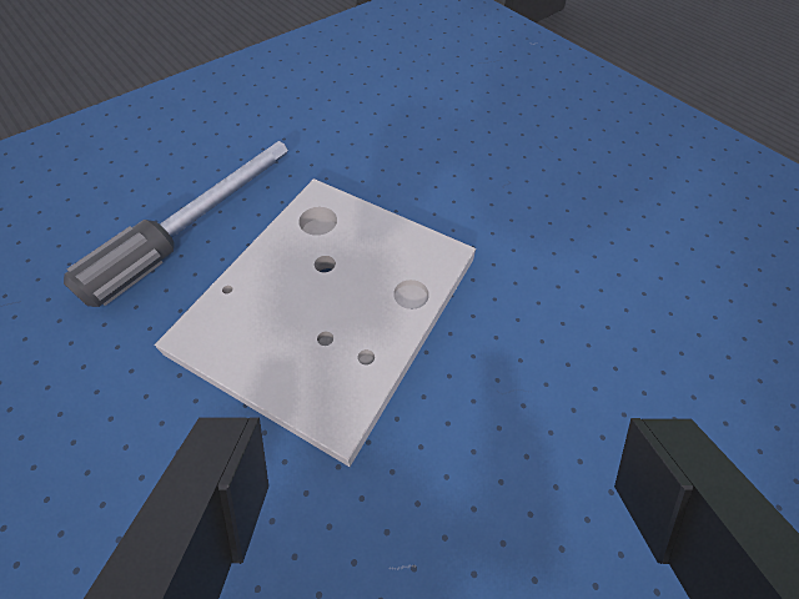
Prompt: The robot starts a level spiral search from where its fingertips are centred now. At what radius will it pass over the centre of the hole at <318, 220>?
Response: 14.1 cm

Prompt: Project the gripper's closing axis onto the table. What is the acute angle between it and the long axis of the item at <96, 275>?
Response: 53°

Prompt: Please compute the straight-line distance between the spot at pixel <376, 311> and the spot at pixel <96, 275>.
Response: 12.2 cm

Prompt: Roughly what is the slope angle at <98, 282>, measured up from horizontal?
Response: 53°

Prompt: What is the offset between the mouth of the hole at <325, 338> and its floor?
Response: 0.4 cm

